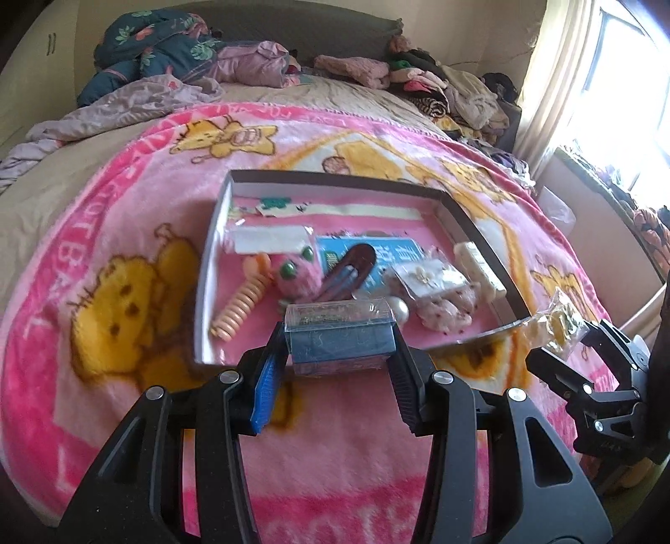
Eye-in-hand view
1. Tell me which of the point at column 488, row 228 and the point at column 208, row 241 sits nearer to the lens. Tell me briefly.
It's the point at column 208, row 241.
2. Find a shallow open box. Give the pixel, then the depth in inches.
column 469, row 222, 12.2 inches
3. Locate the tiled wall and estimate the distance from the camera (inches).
The camera can't see the tiled wall from here.
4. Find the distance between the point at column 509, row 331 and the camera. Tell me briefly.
8.3 inches or so.
